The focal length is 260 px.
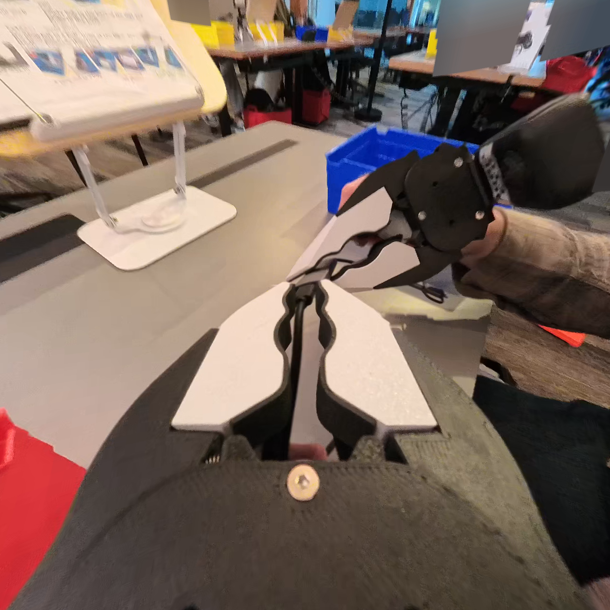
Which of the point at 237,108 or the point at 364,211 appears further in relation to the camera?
the point at 237,108

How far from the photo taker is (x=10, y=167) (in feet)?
6.866

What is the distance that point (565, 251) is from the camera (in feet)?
0.784

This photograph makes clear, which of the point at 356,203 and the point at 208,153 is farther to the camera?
the point at 208,153

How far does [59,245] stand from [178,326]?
0.279 metres

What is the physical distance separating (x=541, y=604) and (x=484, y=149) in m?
0.201

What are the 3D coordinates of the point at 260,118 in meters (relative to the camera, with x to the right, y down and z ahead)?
(-0.435, -1.819, 2.493)

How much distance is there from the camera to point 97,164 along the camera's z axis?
2.216 m

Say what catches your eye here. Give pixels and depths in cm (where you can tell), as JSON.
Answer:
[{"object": "black usb-c cable", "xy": [296, 333]}, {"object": "grey counter", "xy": [99, 313], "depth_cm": 32.2}]

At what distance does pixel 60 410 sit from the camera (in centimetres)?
24.6

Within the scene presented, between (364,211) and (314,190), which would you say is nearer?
(364,211)

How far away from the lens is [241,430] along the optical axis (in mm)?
64

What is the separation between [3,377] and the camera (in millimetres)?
265

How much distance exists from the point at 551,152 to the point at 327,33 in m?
3.579

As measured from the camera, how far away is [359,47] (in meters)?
3.311

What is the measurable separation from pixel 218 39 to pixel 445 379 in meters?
2.913

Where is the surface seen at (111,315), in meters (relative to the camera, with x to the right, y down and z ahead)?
(-0.243, 0.013, 0.322)

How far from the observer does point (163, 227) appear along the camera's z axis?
0.432 metres
